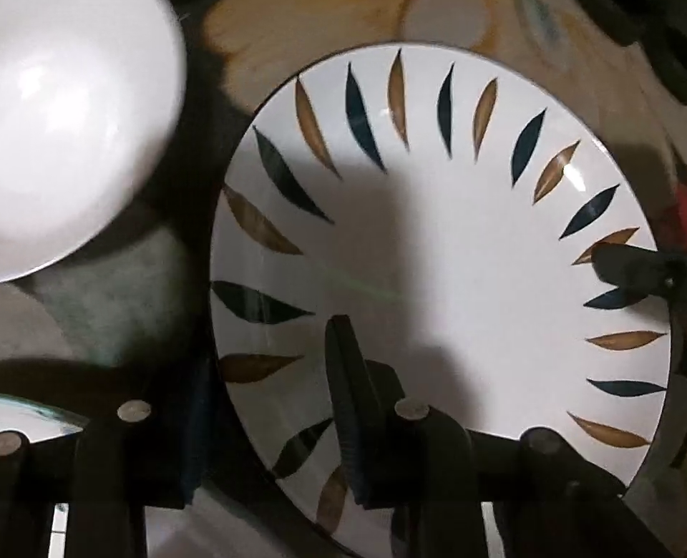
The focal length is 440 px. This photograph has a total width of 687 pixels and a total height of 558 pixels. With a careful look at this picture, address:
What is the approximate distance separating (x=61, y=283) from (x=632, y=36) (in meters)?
0.412

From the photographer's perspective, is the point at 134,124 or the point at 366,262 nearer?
the point at 134,124

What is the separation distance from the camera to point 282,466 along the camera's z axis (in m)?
0.105

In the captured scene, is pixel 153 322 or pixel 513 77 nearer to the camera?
pixel 153 322

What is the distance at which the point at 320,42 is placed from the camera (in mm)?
177

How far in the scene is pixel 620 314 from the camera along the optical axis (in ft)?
0.579

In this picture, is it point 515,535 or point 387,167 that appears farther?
point 387,167

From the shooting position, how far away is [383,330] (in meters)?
0.152

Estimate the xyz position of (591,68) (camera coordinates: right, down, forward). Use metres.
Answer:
(0.180, -0.137, 0.249)

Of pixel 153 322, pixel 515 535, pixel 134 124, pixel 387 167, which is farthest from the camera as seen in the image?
pixel 387 167

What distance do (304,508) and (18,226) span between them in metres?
0.122

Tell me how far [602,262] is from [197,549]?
200mm

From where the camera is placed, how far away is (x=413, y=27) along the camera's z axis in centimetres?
19.7

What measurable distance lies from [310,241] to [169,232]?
50 mm

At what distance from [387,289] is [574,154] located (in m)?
0.113

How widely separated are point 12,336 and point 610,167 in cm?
25.9

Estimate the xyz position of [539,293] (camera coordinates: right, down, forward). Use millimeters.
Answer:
(85, 8, 177)

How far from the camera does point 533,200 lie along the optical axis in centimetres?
18.3

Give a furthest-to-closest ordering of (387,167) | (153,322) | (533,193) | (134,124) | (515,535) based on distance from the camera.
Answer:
(533,193) > (387,167) > (153,322) > (134,124) > (515,535)

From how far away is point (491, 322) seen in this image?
16.8cm

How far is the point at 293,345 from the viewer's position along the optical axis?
129 mm

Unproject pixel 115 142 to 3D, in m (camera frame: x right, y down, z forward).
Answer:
(-0.071, -0.042, 0.121)

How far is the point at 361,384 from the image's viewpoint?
0.093 metres
